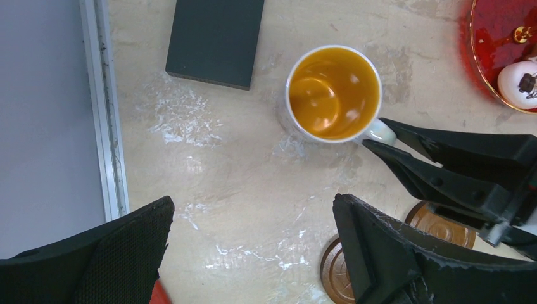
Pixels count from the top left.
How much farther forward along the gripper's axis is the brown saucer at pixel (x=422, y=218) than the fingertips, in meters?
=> 0.112 meters.
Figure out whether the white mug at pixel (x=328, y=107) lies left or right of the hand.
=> Right.
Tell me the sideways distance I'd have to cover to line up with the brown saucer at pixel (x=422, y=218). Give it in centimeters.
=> 22.3 centimeters to the right.
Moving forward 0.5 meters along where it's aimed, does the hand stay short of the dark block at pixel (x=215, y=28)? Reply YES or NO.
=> NO.
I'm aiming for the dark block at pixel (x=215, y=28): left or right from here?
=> Left.
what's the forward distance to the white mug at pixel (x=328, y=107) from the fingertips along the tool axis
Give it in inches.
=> 7.0 inches.
